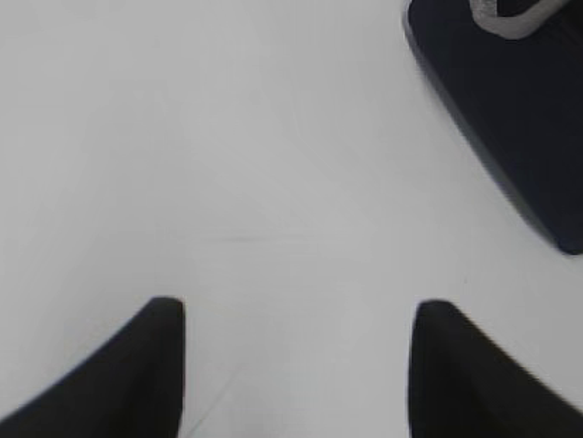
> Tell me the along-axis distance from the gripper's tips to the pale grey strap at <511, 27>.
about 30.7 centimeters
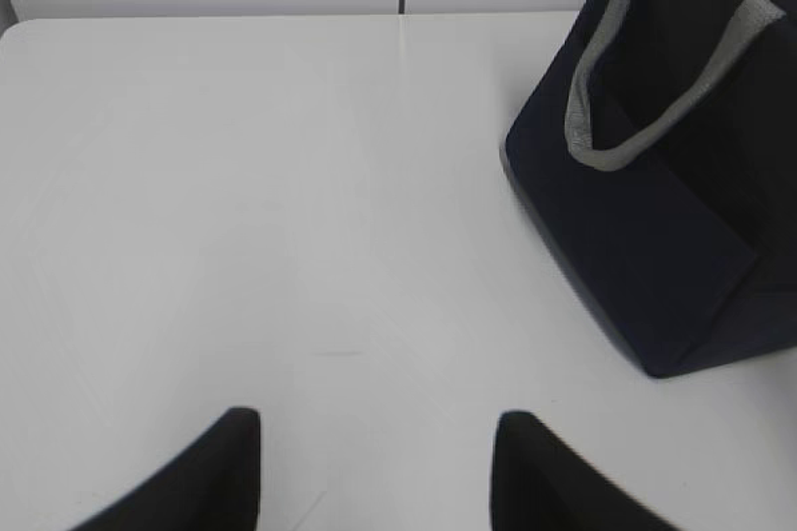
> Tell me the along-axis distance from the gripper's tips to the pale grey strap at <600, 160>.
about 30.4 centimeters
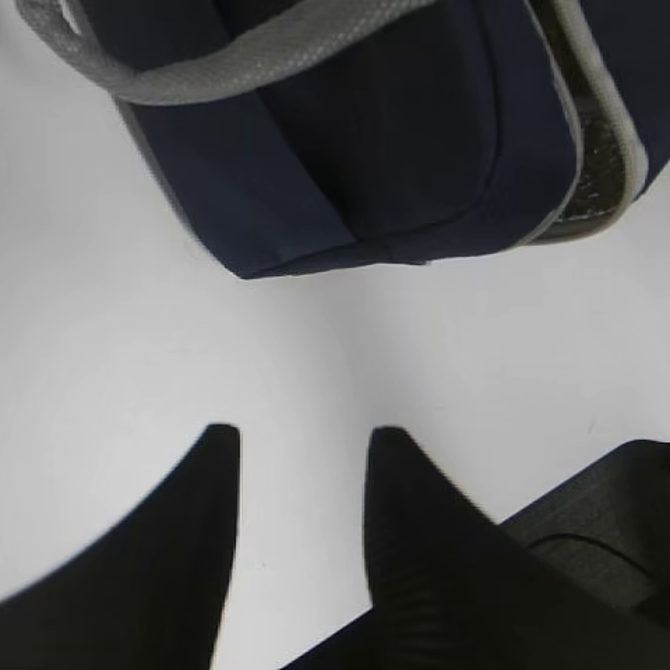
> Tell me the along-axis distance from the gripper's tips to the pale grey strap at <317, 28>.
about 7.1 centimeters
